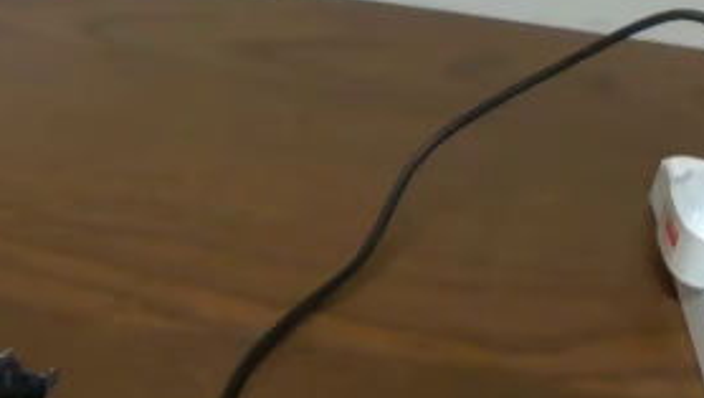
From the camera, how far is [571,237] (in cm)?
39.4

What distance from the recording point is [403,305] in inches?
13.86

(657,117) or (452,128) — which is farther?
(657,117)

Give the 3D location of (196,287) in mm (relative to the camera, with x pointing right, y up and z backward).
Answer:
(-64, -36, -355)

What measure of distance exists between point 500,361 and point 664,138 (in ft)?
0.718

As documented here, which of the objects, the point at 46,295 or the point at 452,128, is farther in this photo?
the point at 452,128

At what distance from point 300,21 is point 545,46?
0.572 feet

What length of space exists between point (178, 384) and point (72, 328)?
0.052 m

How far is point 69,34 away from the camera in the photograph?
53.4 cm

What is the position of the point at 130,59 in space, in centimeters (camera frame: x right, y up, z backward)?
(-13.5, 8.6, -51.4)

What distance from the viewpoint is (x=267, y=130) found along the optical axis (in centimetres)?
45.5

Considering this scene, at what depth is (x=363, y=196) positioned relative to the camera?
413 millimetres

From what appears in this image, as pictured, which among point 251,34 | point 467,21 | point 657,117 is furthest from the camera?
point 467,21

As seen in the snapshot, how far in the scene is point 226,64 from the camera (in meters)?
0.516

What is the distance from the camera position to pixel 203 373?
1.045ft

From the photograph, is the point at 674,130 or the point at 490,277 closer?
the point at 490,277

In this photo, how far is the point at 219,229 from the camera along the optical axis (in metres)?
0.386

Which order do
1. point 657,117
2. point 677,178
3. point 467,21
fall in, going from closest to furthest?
point 677,178, point 657,117, point 467,21

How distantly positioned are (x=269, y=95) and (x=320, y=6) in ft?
0.460

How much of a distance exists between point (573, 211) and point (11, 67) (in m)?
0.333

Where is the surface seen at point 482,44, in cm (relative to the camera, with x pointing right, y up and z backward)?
(9.2, 10.9, -56.6)

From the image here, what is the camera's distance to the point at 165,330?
334 millimetres

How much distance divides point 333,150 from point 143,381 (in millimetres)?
173
